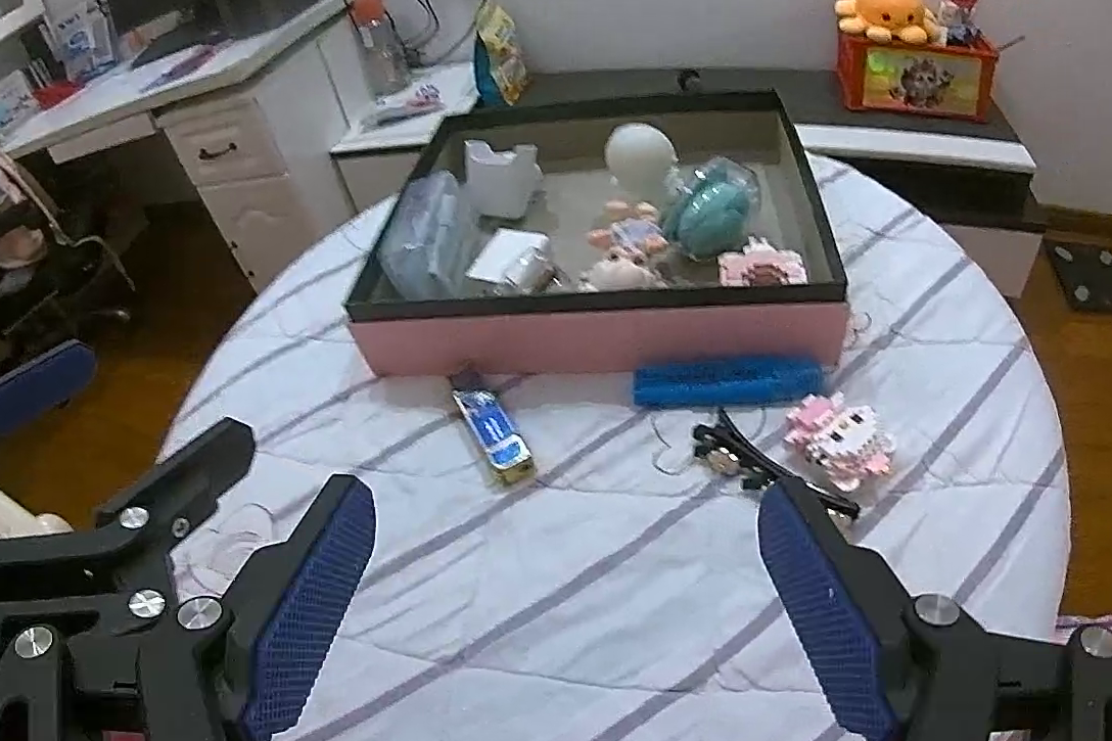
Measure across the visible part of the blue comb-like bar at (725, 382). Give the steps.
Real span ≈ 10.2 cm
Edge pixels: (631, 385), (823, 379)
Span in pixels = √((823 - 631)² + (385 - 379)²) = 192 px
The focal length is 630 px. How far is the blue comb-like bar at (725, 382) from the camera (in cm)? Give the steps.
Distance = focal length × real span / span in pixels = 630 × 10.2 / 192 = 33.5 cm
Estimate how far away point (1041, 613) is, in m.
0.199
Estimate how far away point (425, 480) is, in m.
0.319
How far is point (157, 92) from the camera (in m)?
1.048
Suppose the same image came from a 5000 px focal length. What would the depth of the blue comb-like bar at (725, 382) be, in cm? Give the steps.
Distance = focal length × real span / span in pixels = 5000 × 10.2 / 192 = 265.6 cm
